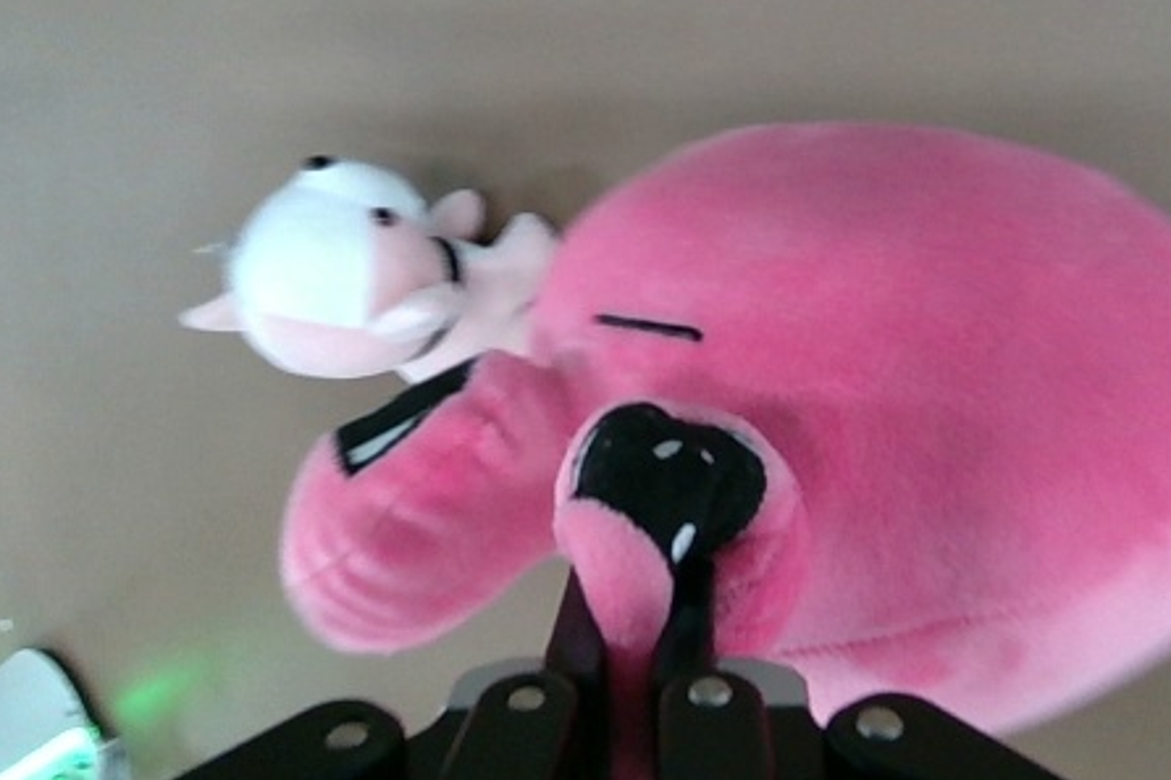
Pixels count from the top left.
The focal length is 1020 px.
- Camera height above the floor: 0.476 m
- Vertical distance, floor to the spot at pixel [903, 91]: 0.000 m
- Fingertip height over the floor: 0.351 m
